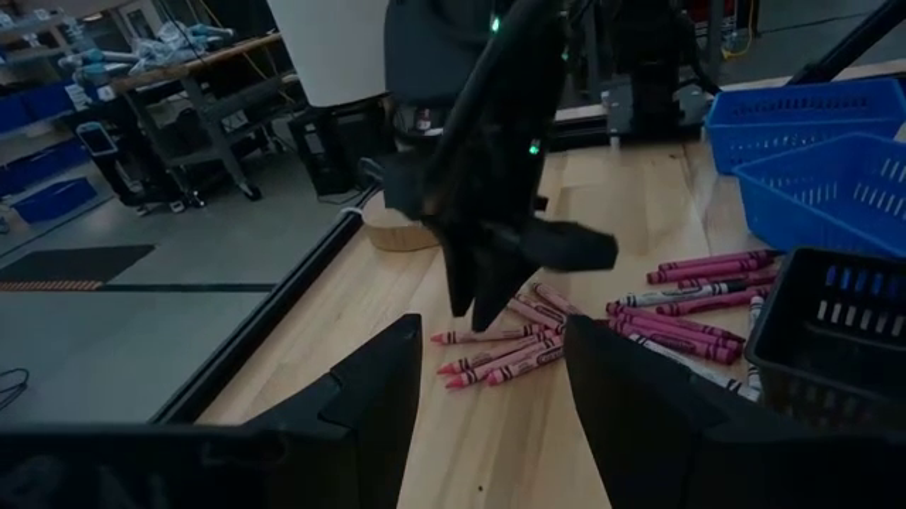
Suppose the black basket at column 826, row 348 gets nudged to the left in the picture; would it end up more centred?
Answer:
Yes.
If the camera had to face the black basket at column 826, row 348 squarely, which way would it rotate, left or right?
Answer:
Right.
